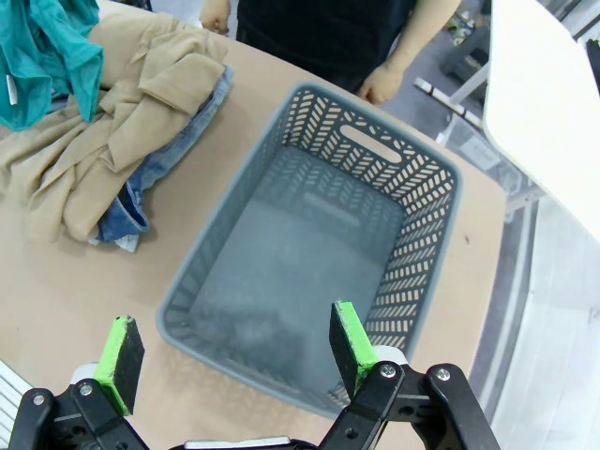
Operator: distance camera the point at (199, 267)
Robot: 32.0 centimeters.
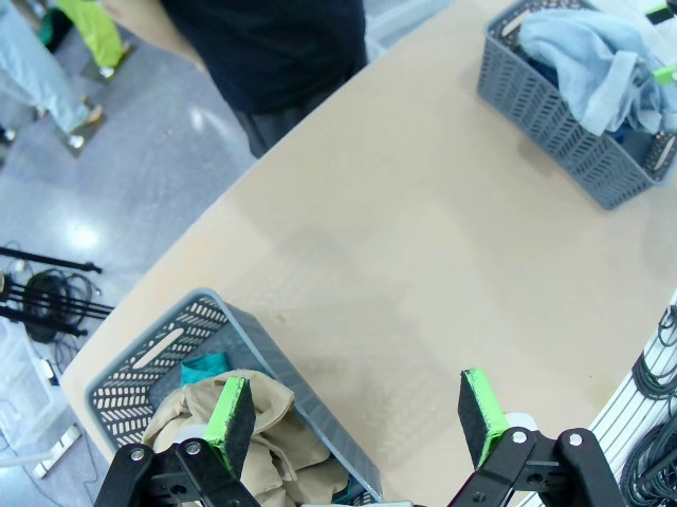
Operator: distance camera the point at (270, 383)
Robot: 32.6 centimeters.
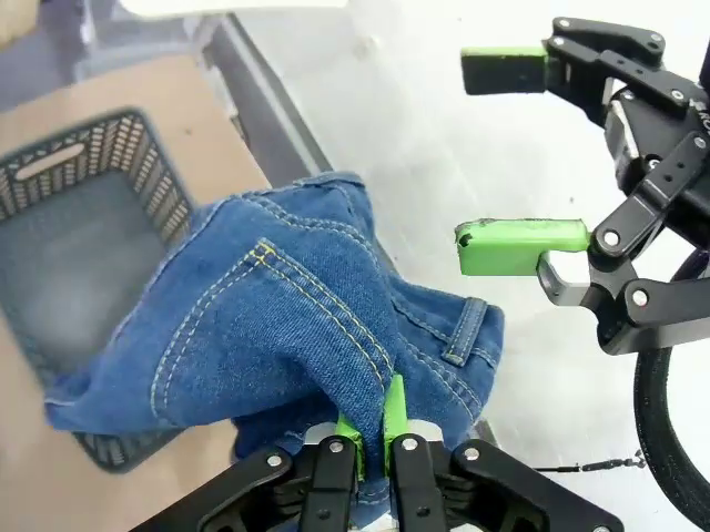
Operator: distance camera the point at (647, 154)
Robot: 10.5 centimeters.
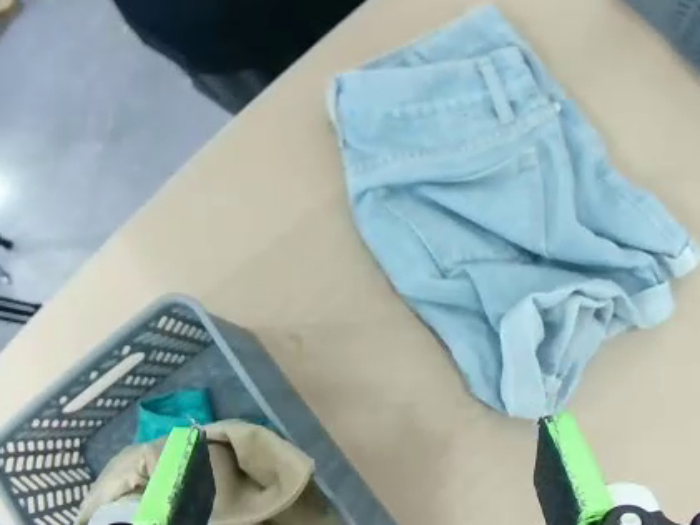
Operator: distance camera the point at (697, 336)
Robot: 43.6 centimeters.
